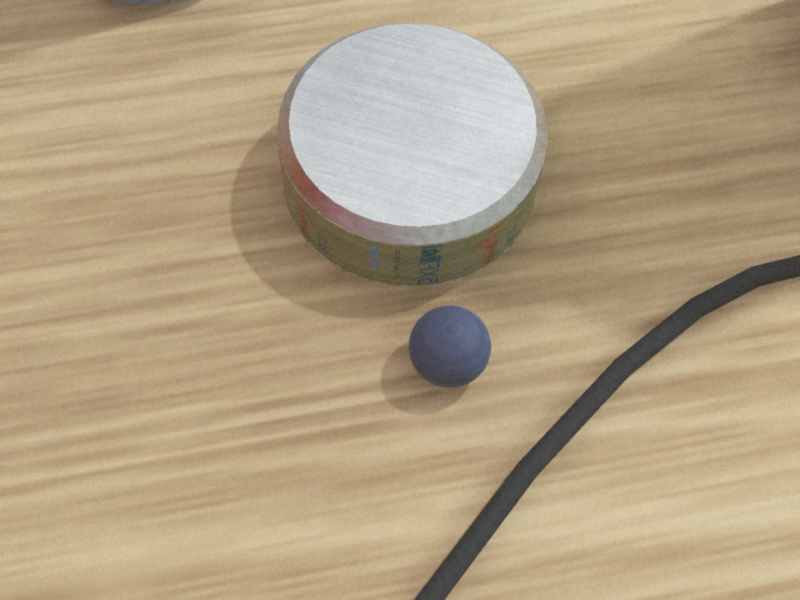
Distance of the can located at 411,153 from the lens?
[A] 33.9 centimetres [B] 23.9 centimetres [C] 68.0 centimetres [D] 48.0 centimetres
A
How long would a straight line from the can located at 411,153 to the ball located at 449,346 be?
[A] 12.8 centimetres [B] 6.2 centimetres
B
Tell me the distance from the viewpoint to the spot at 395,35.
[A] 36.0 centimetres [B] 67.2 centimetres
A
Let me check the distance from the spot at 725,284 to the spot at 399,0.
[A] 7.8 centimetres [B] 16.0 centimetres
B
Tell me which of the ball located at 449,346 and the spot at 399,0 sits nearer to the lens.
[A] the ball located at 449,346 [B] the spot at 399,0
A
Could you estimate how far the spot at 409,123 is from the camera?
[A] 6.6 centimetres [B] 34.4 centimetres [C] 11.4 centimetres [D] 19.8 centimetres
B
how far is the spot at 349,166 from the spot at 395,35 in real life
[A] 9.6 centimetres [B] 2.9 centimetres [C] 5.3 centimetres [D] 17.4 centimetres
C
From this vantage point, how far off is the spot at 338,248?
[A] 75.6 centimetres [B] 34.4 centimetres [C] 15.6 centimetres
B
